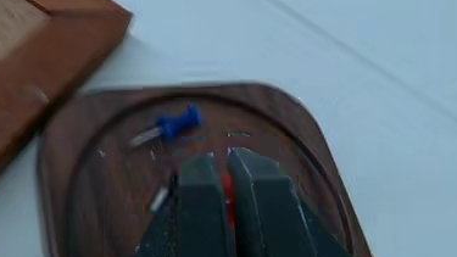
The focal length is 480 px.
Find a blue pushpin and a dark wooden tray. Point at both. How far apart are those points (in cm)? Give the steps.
Blue pushpin: pixel (170, 128), depth ≈ 14.2 cm
Dark wooden tray: pixel (99, 184), depth ≈ 12.8 cm
Gap across the image ≈ 2.4 cm
Depth gap = 14.2 − 12.8 = 1.4 cm
Straight-line distance = √(gap across the image² + depth gap²) = √(2.4² + 1.4²) = 2.8 cm
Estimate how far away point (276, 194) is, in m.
0.08
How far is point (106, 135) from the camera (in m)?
0.14
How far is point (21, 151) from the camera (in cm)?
13.3
